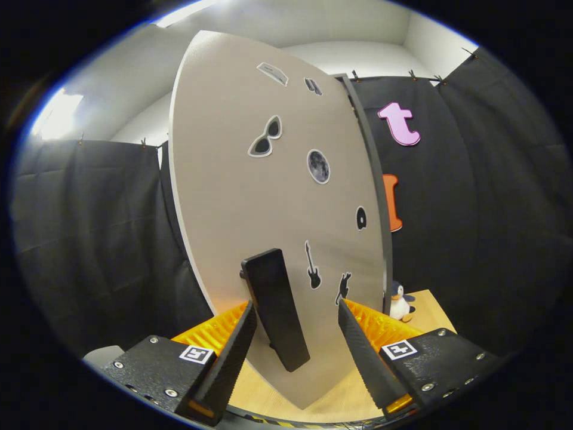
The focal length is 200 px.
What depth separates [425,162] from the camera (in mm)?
839

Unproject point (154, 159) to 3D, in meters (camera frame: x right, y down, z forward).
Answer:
(-0.926, -0.453, 1.092)

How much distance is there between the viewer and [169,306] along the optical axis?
91.0 centimetres

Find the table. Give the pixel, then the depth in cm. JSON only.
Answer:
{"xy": [431, 313], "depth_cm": 58.7}

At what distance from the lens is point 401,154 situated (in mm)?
900

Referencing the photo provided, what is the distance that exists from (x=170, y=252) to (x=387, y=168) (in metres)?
1.399

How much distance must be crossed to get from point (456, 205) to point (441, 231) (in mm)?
195

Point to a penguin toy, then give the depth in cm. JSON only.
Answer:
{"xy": [400, 301], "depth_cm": 64.7}

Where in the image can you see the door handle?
(276, 307)

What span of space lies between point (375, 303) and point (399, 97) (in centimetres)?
127.6

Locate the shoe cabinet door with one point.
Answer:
(264,209)

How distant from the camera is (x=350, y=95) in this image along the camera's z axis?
0.384m

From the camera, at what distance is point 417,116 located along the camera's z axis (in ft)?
2.670

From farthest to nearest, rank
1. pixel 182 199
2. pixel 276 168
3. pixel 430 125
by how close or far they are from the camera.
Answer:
pixel 430 125
pixel 276 168
pixel 182 199

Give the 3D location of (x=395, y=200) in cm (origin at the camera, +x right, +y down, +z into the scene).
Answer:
(59.1, -9.3, 94.9)

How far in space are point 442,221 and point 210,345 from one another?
115.6 cm

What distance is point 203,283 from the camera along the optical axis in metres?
0.118

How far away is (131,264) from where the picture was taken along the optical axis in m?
0.788

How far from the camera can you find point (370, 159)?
15.59 inches

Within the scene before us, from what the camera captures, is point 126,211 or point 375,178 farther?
point 126,211

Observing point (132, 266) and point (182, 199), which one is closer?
point (182, 199)
